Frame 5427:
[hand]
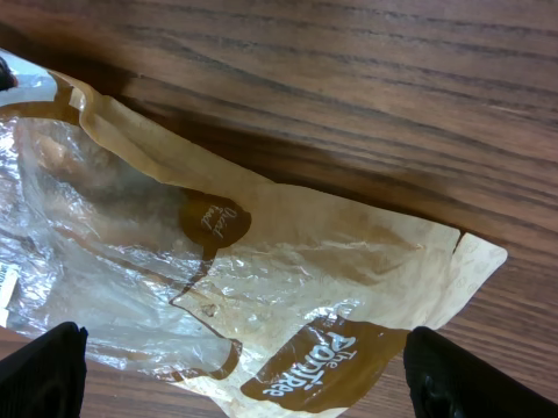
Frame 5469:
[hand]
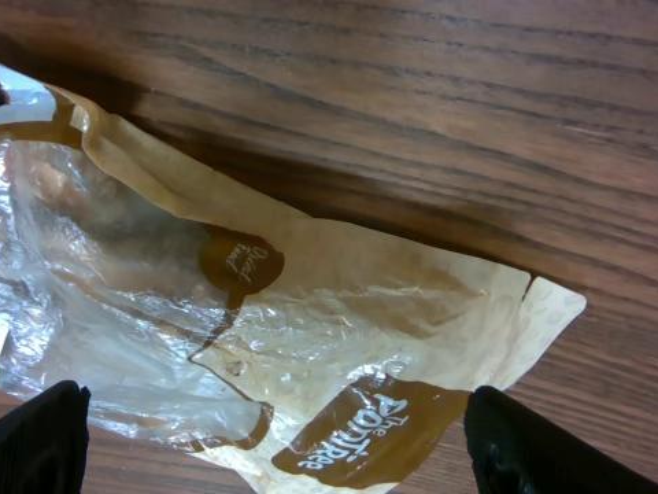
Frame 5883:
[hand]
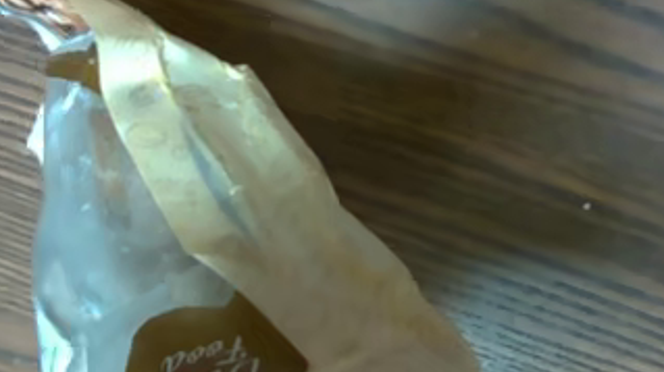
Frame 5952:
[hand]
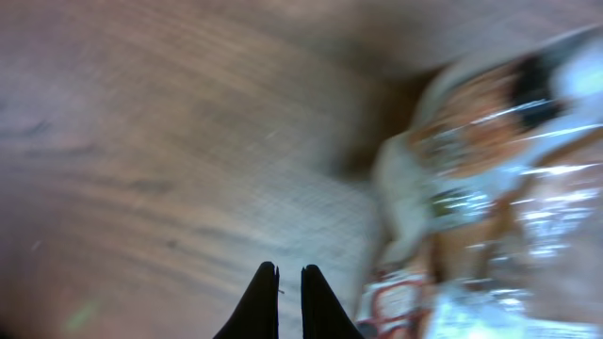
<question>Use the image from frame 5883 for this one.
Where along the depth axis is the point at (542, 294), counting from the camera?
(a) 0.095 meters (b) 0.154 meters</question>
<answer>b</answer>
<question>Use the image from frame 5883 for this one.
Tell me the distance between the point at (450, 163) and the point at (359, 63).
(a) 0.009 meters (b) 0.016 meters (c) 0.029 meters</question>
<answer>c</answer>
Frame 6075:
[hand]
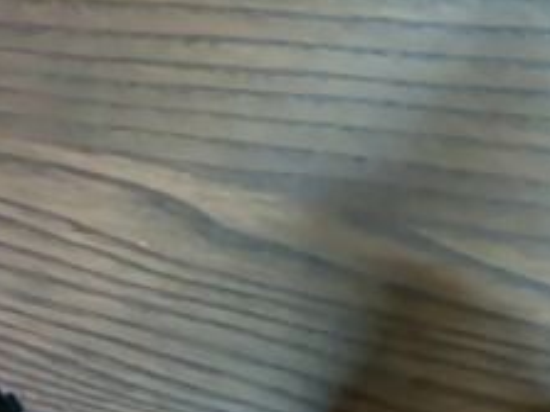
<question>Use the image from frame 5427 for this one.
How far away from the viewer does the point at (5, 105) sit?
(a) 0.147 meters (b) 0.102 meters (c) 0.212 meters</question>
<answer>b</answer>
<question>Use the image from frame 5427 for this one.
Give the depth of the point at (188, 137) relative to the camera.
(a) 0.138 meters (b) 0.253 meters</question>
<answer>a</answer>
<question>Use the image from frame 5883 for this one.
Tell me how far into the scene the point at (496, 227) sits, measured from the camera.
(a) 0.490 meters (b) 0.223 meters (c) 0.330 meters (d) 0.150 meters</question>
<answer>d</answer>
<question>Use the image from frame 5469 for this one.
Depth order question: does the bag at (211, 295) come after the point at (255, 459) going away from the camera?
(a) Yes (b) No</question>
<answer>b</answer>
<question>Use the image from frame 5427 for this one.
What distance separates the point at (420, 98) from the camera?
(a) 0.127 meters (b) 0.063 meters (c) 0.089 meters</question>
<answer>a</answer>
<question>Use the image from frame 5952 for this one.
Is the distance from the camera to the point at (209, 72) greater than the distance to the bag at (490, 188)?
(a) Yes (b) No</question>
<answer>a</answer>
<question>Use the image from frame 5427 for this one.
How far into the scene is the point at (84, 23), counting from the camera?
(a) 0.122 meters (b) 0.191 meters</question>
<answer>a</answer>
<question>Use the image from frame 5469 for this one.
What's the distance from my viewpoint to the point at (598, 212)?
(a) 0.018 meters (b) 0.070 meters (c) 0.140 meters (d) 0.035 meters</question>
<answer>c</answer>
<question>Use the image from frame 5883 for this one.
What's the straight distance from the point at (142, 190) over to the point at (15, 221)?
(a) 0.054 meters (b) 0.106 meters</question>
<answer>b</answer>
